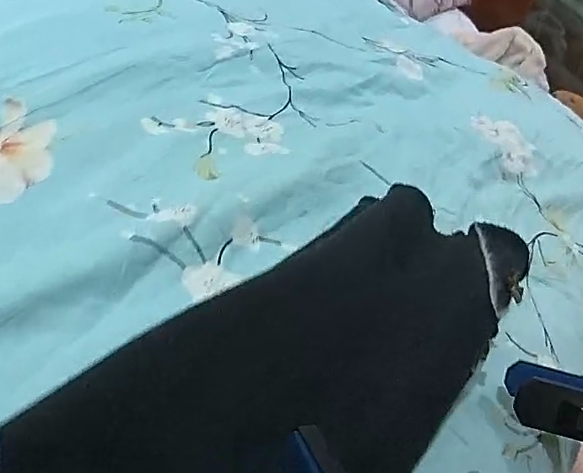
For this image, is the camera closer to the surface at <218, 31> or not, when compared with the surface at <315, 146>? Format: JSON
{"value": false}
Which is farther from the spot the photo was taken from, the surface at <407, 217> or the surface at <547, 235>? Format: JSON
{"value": "surface at <547, 235>"}
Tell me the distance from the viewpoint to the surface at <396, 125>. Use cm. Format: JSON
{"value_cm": 38.6}
